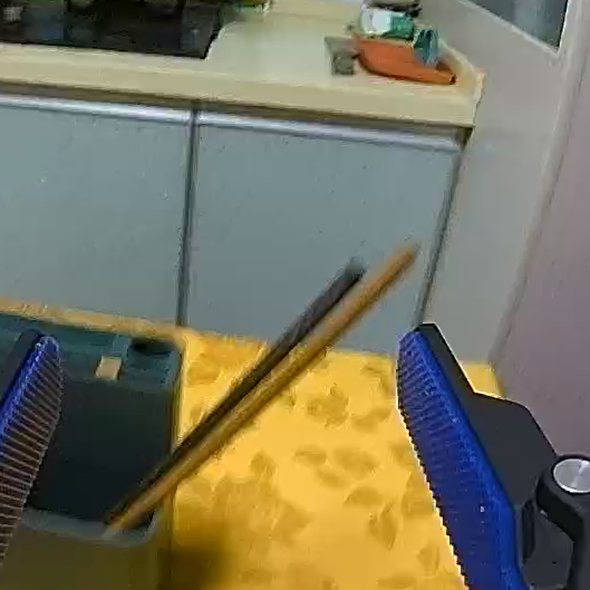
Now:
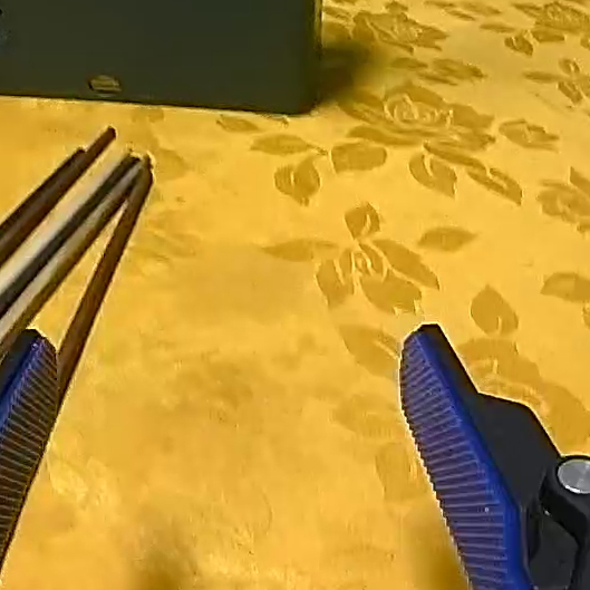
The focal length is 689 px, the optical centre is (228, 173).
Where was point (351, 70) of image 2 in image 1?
[200, 586]
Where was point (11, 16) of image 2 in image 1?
out of view
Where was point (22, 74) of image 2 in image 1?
out of view
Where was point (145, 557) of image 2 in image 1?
out of view
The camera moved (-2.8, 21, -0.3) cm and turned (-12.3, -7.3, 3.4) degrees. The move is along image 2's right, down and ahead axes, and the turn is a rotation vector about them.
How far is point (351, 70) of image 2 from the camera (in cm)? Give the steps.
In image 1: (200, 586)
Lens distortion: too large to triangulate
Depth by eye ≈ 37.6 cm
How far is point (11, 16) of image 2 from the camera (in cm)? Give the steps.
In image 1: out of view, so can't triangulate
Depth by eye ≈ 33.6 cm
